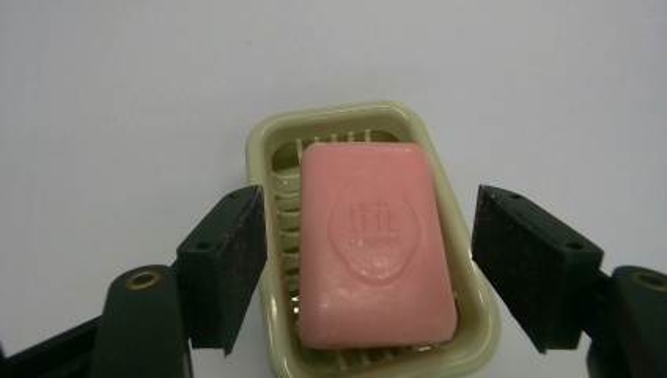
Q1. Checking: how far is the pink soap bar at (378, 243) from the point at (27, 136)? Tell me briefly.
A1. About 0.203 metres.

Q2. The pink soap bar at (378, 243) closer than the point at (49, 315)? Return a boolean.
A2. True

Q3. the camera and the pale green soap dish at (331, 114) less than 0.3 metres apart? Return a boolean.
A3. True

Q4. depth of the point at (523, 257)
Tell me briefly.
A4. I'd say 0.079 metres.

